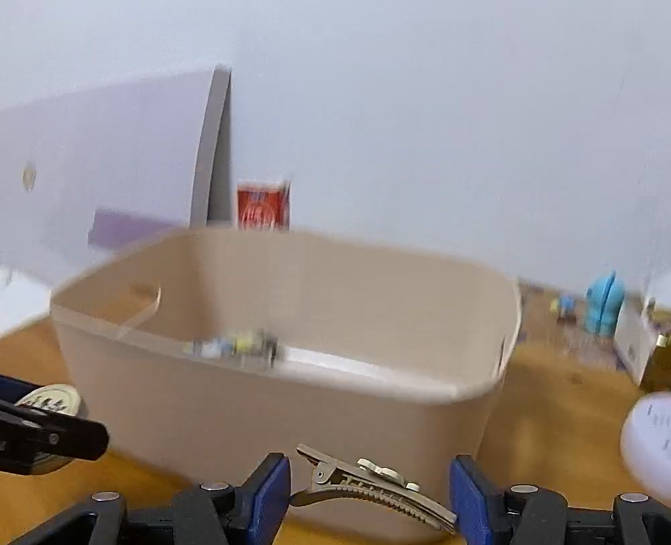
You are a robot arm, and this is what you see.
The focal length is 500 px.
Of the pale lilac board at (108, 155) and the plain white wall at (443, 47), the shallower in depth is the plain white wall.
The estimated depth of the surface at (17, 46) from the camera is 1326 mm.
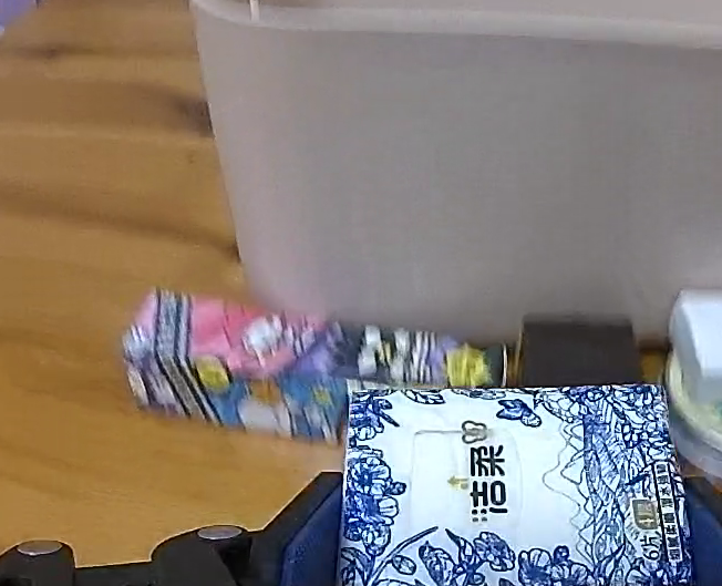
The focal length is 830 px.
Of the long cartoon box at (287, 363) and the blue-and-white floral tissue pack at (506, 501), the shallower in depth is the blue-and-white floral tissue pack.
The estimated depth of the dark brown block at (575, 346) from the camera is 223 mm.
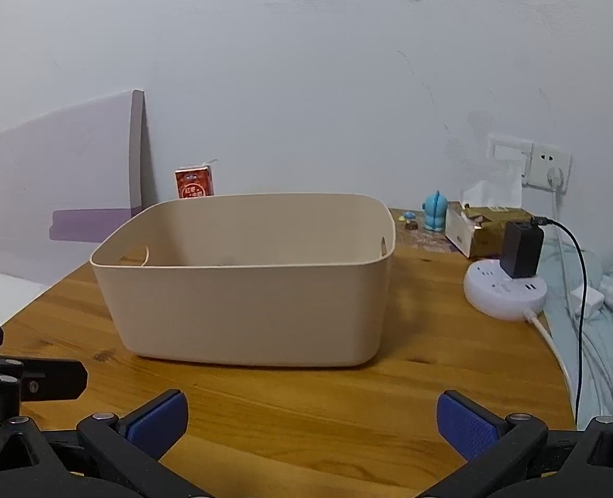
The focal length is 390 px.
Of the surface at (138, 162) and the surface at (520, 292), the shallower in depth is the surface at (520, 292).
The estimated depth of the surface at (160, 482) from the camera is 59 mm.
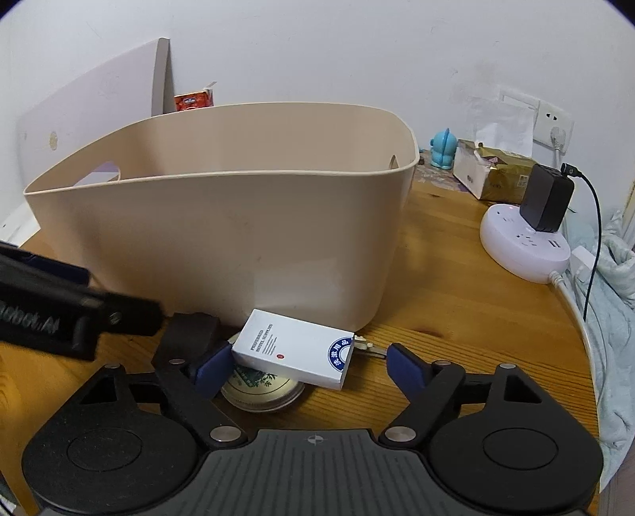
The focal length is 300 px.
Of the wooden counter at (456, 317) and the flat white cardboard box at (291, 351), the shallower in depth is the flat white cardboard box.
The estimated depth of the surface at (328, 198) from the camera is 114 mm.
